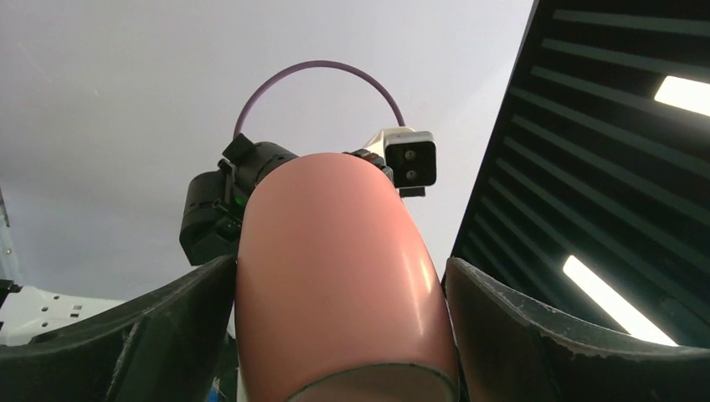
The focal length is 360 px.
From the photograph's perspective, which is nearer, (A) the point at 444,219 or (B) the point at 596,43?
(A) the point at 444,219

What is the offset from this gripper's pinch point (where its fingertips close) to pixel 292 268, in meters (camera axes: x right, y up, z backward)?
(-0.014, 0.003, 0.032)

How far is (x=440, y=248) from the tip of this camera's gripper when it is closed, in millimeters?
799

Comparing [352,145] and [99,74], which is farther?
[352,145]

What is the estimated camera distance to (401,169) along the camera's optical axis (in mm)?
310

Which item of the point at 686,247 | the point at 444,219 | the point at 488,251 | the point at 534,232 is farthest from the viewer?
the point at 488,251

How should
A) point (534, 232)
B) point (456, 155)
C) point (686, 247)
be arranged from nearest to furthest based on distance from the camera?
point (456, 155) → point (686, 247) → point (534, 232)

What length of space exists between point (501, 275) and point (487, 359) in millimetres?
2624

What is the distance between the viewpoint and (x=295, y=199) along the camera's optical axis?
5.45 inches

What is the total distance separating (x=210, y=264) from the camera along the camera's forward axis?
0.422 ft

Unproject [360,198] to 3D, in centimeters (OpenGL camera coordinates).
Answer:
(0.0, 0.2, -13.9)

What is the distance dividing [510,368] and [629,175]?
7.140 feet

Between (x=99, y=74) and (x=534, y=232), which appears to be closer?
(x=99, y=74)

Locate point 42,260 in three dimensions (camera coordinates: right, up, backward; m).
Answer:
(-0.609, -0.110, -0.684)

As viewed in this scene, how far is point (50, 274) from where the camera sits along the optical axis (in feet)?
2.298

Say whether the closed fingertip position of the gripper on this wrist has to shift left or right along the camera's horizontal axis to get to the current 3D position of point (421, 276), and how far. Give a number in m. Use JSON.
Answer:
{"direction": "right", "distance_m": 0.028}

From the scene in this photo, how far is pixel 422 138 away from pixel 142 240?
651 millimetres

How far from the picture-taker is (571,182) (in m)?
2.094

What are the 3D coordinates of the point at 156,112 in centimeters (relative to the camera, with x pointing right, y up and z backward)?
(-35.0, 15.5, -61.6)

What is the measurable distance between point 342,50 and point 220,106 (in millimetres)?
239

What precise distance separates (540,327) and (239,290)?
96 millimetres

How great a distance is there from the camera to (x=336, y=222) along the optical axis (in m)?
0.127

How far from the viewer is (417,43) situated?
66.9 cm

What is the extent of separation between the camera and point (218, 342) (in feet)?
0.404

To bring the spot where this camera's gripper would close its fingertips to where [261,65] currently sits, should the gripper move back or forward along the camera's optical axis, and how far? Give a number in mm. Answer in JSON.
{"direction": "forward", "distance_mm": 475}

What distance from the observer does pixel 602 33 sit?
1.961m
